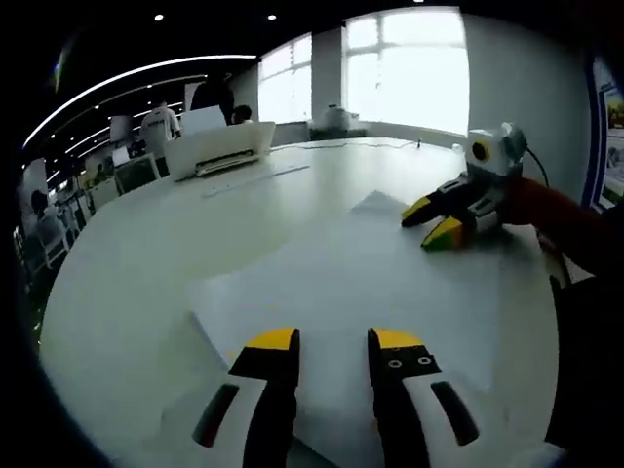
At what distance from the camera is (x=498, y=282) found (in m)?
0.147

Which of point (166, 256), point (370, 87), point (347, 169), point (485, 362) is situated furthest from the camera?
point (370, 87)

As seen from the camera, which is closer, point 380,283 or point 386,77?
point 380,283

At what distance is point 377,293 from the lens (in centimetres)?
15.3

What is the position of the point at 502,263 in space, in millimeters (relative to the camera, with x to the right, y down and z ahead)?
(195, 33, 170)

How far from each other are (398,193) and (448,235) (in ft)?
0.597

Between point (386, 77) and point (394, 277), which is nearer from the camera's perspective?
point (394, 277)

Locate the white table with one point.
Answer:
[146,263]

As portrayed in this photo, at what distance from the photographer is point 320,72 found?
2472 millimetres

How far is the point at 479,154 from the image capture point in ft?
0.621

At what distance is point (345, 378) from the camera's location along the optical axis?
9.4 cm

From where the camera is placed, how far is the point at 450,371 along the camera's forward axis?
0.088 meters

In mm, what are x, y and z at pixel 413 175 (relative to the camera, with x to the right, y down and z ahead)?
(219, -155, 490)

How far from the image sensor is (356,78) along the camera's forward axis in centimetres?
225.3

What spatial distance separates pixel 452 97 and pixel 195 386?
265.7cm

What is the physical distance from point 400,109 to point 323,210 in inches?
98.99

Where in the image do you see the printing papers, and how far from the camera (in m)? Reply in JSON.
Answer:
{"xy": [361, 283], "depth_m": 0.164}

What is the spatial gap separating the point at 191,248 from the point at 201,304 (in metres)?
0.104

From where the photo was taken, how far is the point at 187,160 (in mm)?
532
